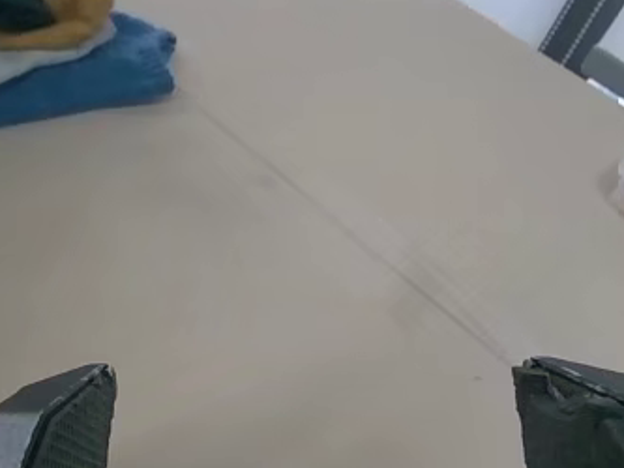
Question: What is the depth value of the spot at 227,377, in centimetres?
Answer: About 25.4 cm.

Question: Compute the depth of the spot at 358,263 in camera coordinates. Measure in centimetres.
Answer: About 33.9 cm.

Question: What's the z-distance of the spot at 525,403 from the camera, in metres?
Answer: About 0.099 m.

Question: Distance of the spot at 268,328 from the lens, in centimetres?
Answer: About 28.2 cm.

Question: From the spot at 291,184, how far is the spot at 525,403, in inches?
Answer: About 10.9 in.

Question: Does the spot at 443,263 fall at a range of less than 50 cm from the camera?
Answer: Yes.

